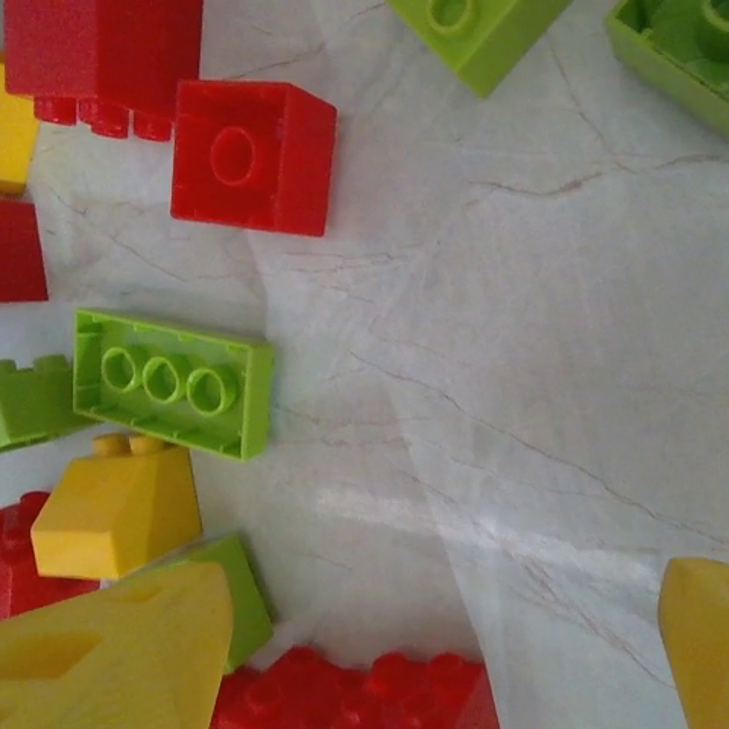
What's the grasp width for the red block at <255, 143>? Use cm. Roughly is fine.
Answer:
4 centimetres.
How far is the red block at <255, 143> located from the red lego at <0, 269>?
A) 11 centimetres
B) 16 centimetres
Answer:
A) 11 centimetres
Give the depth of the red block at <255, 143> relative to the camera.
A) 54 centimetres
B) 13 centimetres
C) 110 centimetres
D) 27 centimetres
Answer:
B) 13 centimetres
